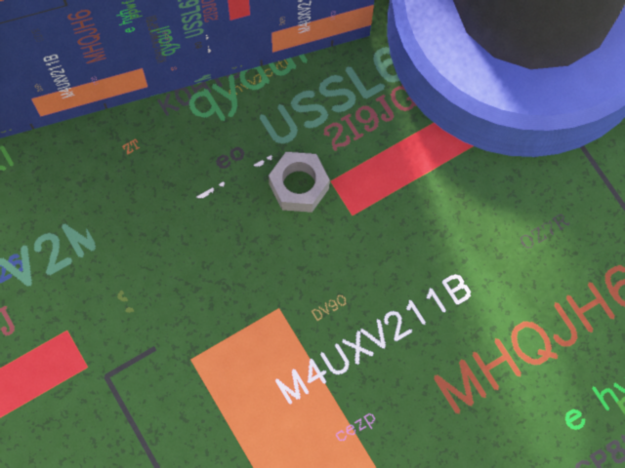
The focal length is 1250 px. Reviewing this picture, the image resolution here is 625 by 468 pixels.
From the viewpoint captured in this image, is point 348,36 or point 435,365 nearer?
point 435,365

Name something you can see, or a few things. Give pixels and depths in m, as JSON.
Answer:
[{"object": "nut", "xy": [302, 165], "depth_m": 0.460}]

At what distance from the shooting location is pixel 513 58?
43.8 cm

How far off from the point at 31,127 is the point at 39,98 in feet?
0.077

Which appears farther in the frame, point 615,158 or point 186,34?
point 615,158

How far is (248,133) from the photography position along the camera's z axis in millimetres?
471

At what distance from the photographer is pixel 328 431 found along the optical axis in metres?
0.439

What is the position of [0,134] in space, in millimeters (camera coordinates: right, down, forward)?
(-116, -37, 465)

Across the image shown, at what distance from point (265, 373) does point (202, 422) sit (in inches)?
1.10

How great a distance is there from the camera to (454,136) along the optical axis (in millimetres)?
466

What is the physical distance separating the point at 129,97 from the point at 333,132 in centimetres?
7.7

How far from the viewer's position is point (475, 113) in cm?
44.0

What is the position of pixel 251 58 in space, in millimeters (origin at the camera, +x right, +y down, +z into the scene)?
(-23, -66, 468)

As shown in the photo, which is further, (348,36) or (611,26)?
(348,36)

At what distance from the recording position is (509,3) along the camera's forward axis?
1.327ft

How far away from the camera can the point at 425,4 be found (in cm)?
44.8

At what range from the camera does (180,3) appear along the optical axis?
0.411 m

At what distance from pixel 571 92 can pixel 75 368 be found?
7.89 inches
